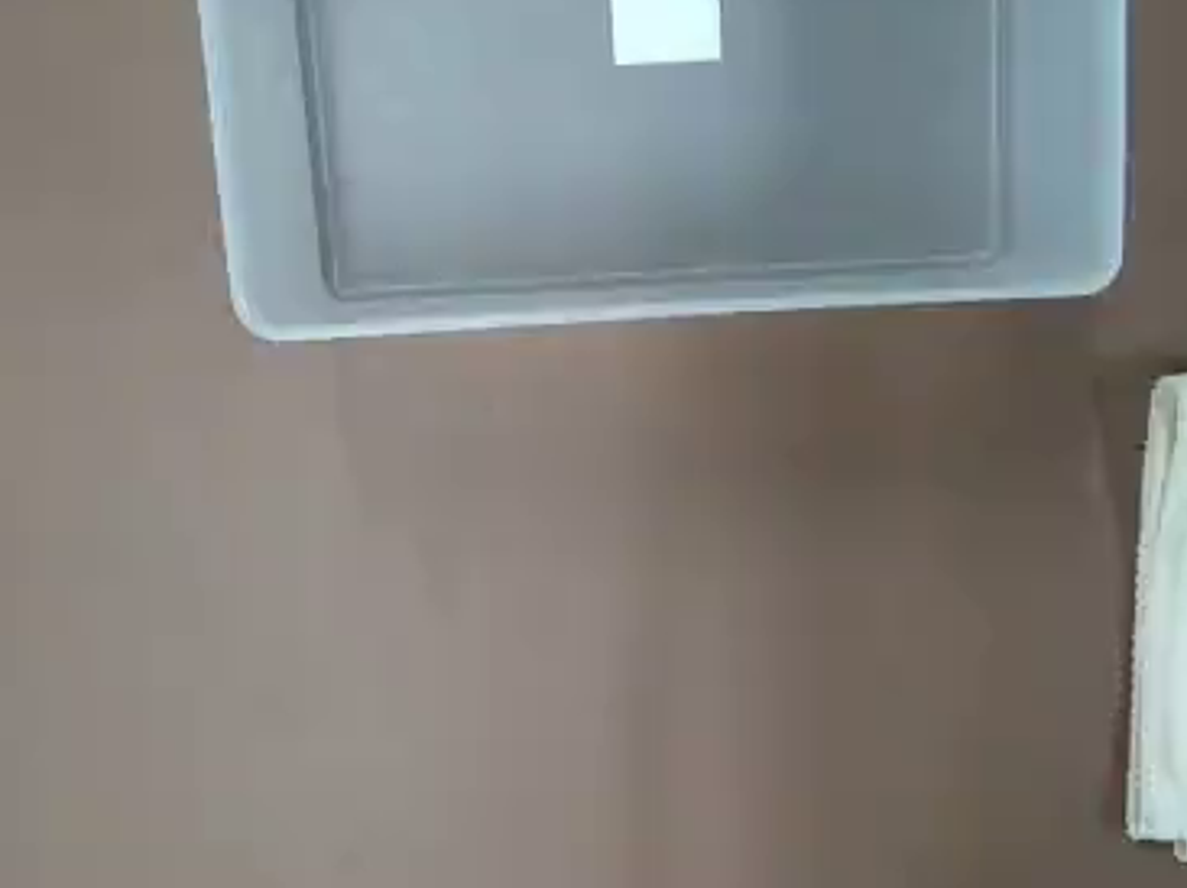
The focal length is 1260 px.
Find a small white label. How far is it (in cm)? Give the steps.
Pixel: (663, 14)
Opposite edges: (610, 22), (717, 15)
Size in pixels = √((717 - 610)² + (22 - 15)²) = 107 px
True size ≈ 4.5 cm
Distance = focal length · true size / size in pixels = 1260 · 4.5 / 107 = 53.0 cm
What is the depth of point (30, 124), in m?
0.524
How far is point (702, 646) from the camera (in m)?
0.587
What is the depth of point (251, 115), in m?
0.467
